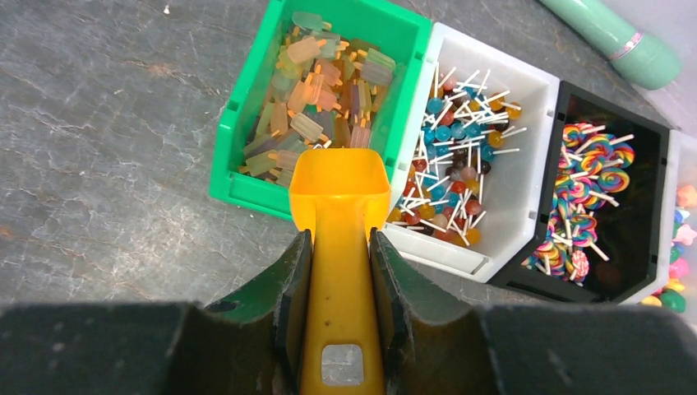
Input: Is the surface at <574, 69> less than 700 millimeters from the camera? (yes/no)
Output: Yes.
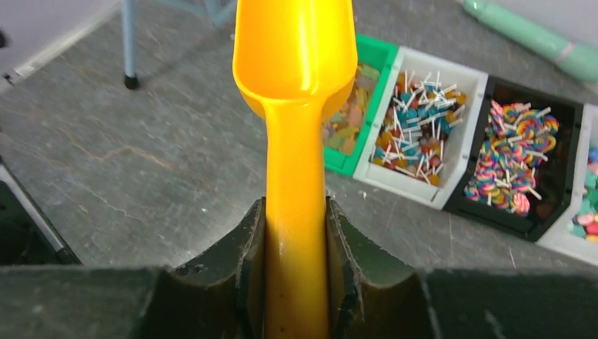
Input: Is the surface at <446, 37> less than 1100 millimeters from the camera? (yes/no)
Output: Yes.
